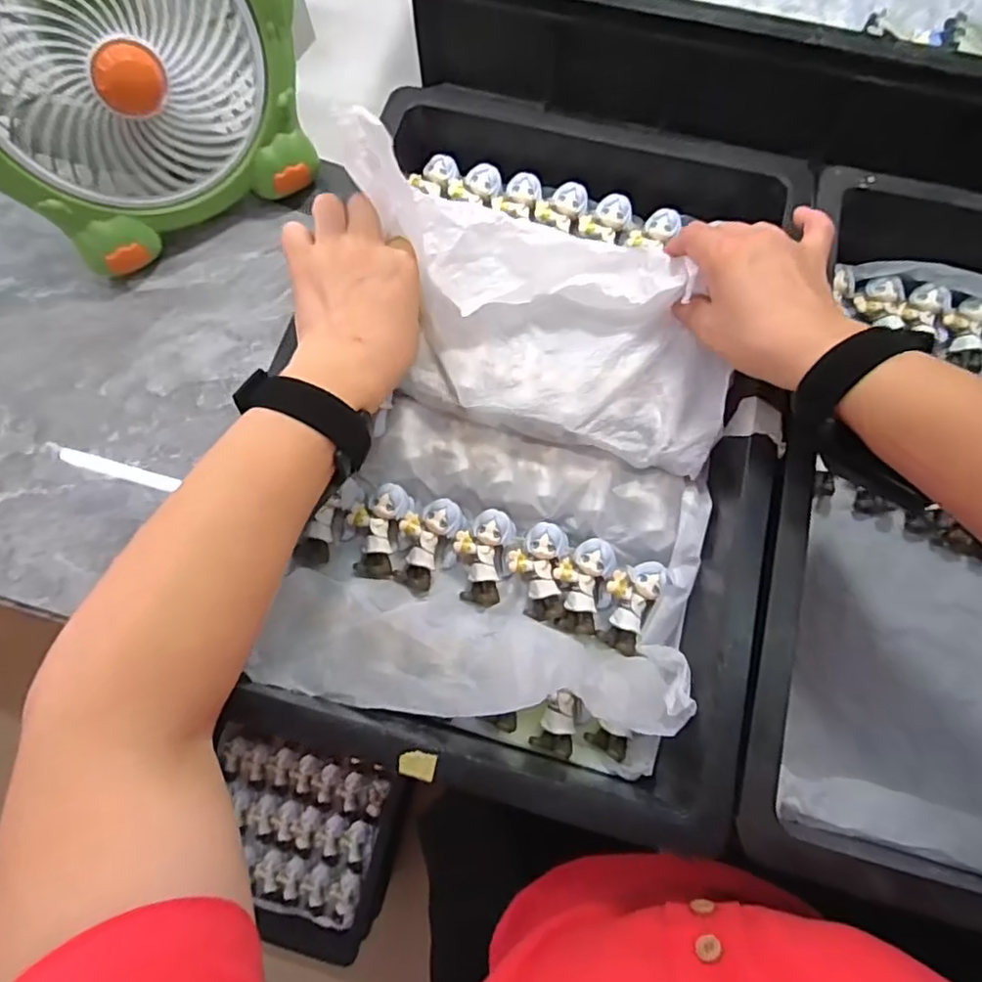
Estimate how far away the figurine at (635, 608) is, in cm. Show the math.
Edges: (653, 561), (615, 650)
Real size ≈ 6.4 cm
Size in pixels = sqrt((653 - 615)^2 + (650 - 561)^2) = 97 px
Focal length ≈ 600 px
Depth = focal length * real size / size in pixels = 600 * 6.4 / 97 = 39.6 cm
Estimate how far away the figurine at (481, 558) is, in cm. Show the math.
Edges: (493, 508), (470, 603)
Real size ≈ 6.7 cm
Size in pixels = sqrt((493 - 470)^2 + (603 - 508)^2) = 98 px
Depth = focal length * real size / size in pixels = 600 * 6.7 / 98 = 41.0 cm
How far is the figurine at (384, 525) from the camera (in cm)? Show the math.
Edges: (389, 483), (363, 577)
Real size ≈ 6.7 cm
Size in pixels = sqrt((389 - 363)^2 + (577 - 483)^2) = 98 px
Depth = focal length * real size / size in pixels = 600 * 6.7 / 98 = 41.0 cm
